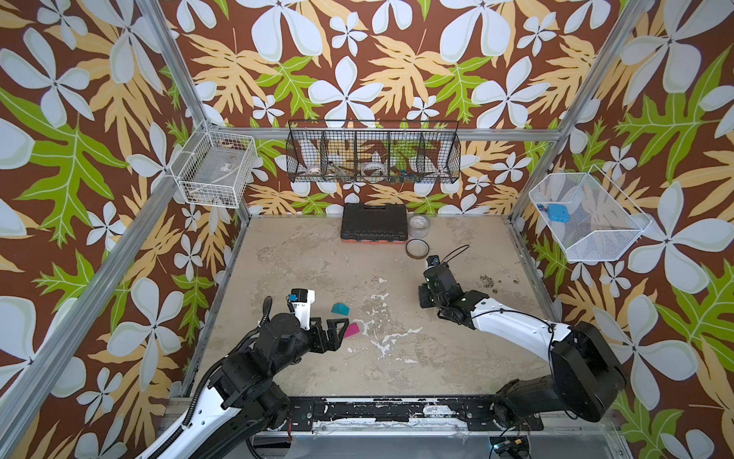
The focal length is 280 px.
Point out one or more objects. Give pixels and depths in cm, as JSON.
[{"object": "brown tape ring", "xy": [416, 249], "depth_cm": 110.6}, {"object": "black plastic tool case", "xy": [360, 222], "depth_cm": 115.5}, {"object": "black wire basket", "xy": [324, 152], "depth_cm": 98.8}, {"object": "clear glass jar", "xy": [418, 225], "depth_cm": 118.7}, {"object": "white wire basket", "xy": [214, 169], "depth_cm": 87.1}, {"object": "blue object in basket", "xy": [557, 213], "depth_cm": 87.7}]
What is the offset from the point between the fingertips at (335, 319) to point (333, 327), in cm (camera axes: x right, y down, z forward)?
0.6, -0.8, -9.8
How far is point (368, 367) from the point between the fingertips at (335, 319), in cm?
23.1
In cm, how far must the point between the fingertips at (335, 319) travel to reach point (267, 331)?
23.7
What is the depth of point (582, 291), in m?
0.86
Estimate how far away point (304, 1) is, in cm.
69.1
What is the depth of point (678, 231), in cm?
59.3
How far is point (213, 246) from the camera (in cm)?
102.0
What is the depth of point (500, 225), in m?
1.21
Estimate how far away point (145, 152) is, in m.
0.69
